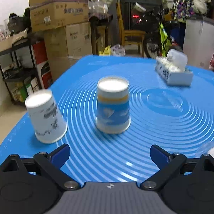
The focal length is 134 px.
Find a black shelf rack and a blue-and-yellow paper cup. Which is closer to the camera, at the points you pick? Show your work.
Black shelf rack: pixel (19, 72), depth ≈ 78.1 cm
Blue-and-yellow paper cup: pixel (113, 105), depth ≈ 20.4 cm
Compare the depths: 20.4 < 78.1
Closer to the camera: blue-and-yellow paper cup
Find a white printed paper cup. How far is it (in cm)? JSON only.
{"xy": [46, 115], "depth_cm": 18.9}
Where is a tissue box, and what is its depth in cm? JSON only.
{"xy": [172, 73], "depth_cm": 34.5}
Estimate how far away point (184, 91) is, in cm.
34.5
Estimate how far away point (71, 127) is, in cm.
24.8
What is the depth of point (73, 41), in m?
0.885
